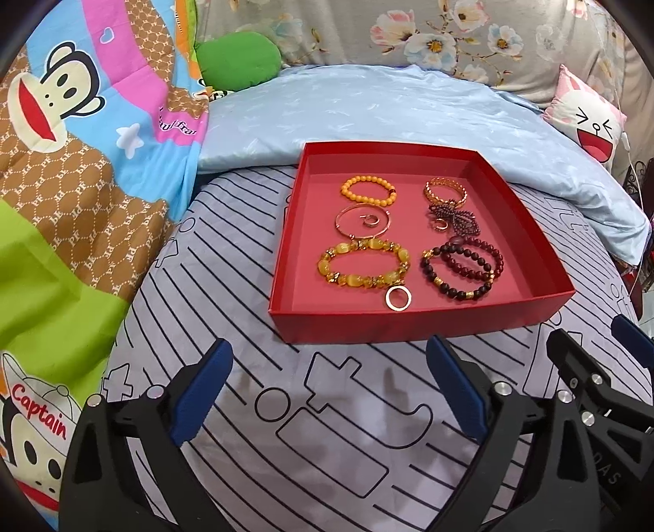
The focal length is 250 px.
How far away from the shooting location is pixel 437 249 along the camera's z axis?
219 millimetres

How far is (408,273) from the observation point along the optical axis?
0.704ft

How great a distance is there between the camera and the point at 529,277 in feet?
0.634

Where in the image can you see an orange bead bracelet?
(369, 190)

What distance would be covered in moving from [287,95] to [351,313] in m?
0.614

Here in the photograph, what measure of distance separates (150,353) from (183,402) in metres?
0.156

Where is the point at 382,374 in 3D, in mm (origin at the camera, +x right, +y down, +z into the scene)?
(39, 76, 162)

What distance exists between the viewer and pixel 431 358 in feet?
0.352

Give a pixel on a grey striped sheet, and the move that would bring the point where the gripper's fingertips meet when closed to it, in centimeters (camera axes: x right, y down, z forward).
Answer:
(229, 295), offset (-8.7, -0.9, 8.1)

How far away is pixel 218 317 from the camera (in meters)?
0.197

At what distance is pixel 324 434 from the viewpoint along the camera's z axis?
138mm

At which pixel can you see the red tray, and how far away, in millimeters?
(413,323), 150 millimeters

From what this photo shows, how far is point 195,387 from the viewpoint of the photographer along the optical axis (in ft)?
0.247

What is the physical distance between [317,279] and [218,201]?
7.48 inches

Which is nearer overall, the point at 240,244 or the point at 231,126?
the point at 240,244

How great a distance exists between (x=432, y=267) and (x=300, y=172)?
16.2 cm

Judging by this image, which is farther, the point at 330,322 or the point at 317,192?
the point at 317,192

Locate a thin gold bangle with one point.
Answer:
(363, 221)

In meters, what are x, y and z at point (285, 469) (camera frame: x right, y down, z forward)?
(-0.027, 0.132, 0.122)

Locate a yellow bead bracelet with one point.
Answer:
[364,262]

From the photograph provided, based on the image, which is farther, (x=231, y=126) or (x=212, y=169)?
(x=231, y=126)

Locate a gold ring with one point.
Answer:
(397, 298)

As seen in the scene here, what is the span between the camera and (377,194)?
29.0 cm
